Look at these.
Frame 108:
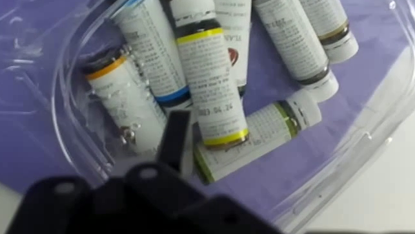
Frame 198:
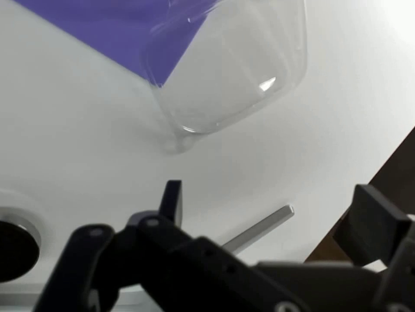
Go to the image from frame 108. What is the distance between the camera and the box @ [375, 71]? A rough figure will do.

0.31m.

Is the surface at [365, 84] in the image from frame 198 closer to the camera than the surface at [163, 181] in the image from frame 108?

Nope.

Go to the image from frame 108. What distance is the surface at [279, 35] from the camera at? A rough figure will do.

0.26m.

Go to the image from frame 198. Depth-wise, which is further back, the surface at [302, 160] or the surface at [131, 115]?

The surface at [302, 160].

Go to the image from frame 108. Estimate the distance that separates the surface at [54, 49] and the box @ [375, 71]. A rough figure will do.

0.20m.

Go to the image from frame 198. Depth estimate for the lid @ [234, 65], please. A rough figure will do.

0.35m.

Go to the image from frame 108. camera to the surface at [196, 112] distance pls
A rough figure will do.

0.24m.

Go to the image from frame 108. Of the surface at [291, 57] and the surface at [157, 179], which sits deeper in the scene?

The surface at [291, 57].

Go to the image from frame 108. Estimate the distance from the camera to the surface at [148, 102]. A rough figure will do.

0.24m.

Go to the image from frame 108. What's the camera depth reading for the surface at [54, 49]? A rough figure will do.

0.24m.

